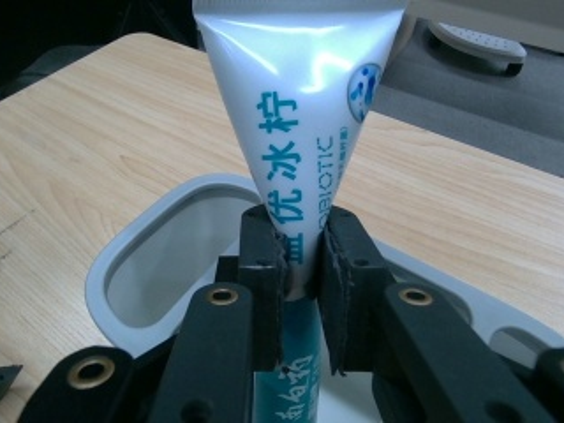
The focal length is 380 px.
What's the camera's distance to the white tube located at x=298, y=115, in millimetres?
74
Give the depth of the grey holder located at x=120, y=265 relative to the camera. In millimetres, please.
130
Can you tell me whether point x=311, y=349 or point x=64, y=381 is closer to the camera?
point x=64, y=381
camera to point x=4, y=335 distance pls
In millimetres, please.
212
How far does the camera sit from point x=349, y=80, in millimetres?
73
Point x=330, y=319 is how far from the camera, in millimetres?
88
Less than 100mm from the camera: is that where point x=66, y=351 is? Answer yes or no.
No
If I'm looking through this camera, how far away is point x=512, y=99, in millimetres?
1457
